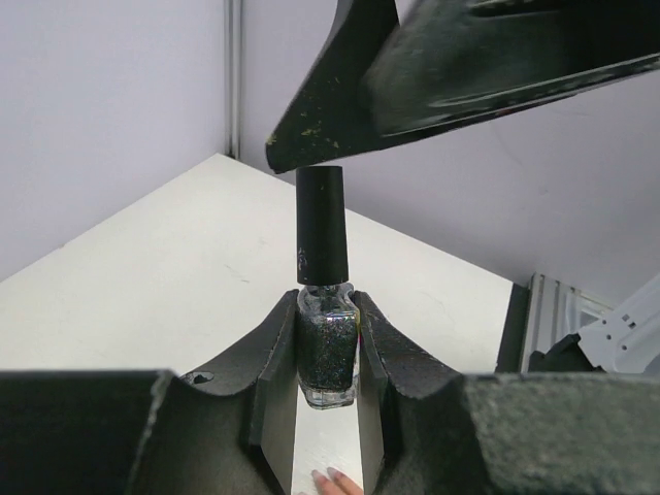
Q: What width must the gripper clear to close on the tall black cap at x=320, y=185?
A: about 0.015 m
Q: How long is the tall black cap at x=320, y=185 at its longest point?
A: about 0.037 m
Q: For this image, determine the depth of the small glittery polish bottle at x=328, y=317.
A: about 0.121 m
